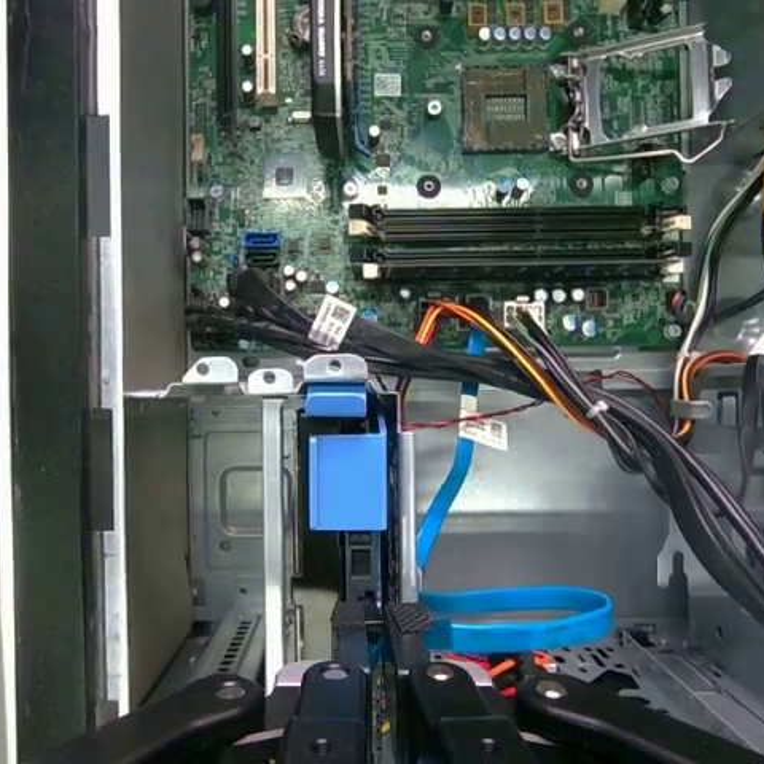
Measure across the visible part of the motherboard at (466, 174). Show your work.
True size ≈ 24.4 cm
Edge pixels: (190, 174), (683, 174)
Size in pixels = 683 − 190 = 493 px
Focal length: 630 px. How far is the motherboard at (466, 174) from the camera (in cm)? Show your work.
Depth = focal length × true size ÷ size in pixels = 630 × 24.4 ÷ 493 = 31.2 cm
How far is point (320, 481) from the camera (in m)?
0.173
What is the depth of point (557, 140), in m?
0.309
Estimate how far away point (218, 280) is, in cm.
31.2
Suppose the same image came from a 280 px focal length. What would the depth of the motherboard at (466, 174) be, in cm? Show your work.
Depth = focal length × true size ÷ size in pixels = 280 × 24.4 ÷ 493 = 13.9 cm
